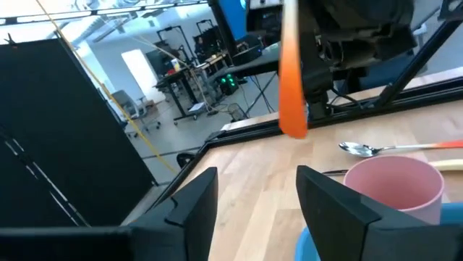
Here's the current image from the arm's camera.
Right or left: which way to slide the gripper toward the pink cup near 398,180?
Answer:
right
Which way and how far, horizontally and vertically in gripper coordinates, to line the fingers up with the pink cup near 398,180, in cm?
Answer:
right by 16.4 centimeters, then down by 7.5 centimeters
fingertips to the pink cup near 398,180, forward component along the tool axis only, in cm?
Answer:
approx. 11.8 centimeters
